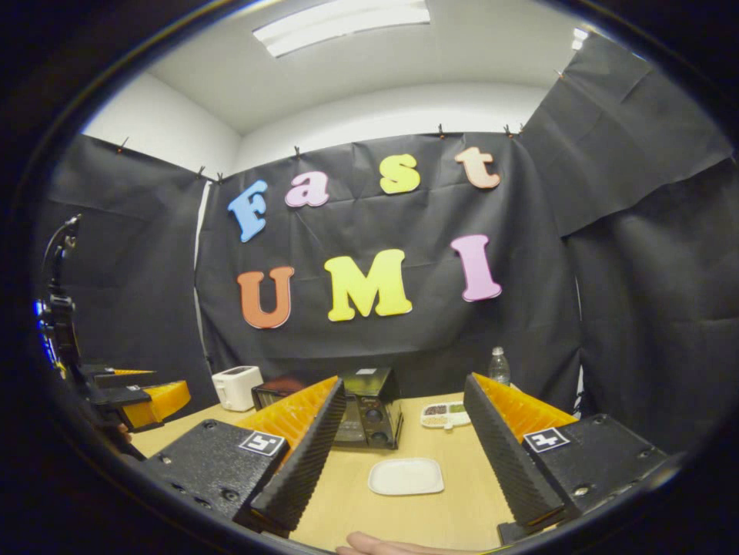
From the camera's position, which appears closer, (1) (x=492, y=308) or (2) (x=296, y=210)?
(1) (x=492, y=308)

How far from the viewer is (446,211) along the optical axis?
1098 mm

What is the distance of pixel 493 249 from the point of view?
0.976m

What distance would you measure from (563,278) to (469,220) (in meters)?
0.530

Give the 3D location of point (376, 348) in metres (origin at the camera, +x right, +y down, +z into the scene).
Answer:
(0.023, 0.336, 1.017)

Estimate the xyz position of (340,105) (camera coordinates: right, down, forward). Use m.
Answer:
(-0.366, -1.969, 1.934)

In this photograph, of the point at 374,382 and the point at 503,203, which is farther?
the point at 503,203

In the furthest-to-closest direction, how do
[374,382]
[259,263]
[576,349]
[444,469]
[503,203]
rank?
[259,263] → [503,203] → [576,349] → [374,382] → [444,469]

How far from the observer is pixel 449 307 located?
977 mm

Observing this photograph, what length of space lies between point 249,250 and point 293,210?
0.344 metres

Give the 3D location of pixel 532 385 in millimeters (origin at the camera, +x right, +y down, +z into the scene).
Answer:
(694, 541, 819)

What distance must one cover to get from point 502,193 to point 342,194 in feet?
2.657

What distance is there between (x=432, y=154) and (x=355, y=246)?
74.5cm

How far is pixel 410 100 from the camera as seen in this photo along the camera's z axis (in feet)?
5.655

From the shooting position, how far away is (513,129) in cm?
119.7

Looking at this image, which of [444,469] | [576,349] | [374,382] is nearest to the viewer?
[444,469]

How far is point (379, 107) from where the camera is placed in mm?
1792

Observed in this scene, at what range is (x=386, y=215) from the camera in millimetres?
1171

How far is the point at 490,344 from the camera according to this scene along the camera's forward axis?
2.979ft

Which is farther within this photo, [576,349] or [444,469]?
[576,349]

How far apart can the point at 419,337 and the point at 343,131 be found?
1.865 m

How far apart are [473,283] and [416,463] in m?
0.796

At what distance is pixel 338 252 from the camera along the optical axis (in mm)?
1166
